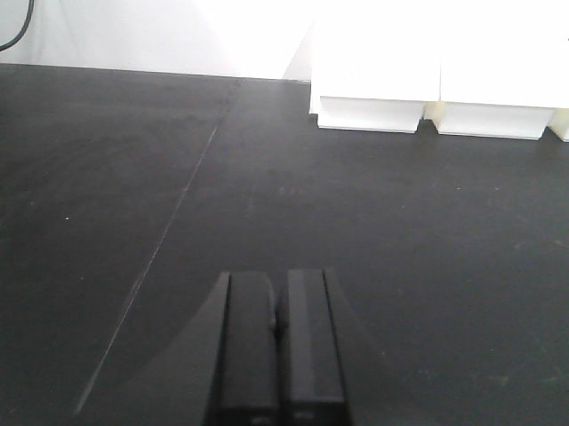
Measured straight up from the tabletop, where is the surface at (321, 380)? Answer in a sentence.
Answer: Its height is 169 mm.
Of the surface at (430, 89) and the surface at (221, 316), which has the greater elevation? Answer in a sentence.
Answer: It's the surface at (221, 316).
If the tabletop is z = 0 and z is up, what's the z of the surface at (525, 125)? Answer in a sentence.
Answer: Its height is 23 mm.
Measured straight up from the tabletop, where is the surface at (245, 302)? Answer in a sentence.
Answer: It's 161 mm up.
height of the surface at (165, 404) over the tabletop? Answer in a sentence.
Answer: Its height is 173 mm.
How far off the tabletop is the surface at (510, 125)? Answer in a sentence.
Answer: It's 22 mm up.
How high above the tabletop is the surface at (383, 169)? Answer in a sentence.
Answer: Its height is 0 mm.
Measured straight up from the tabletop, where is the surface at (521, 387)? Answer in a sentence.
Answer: It's 0 mm up.
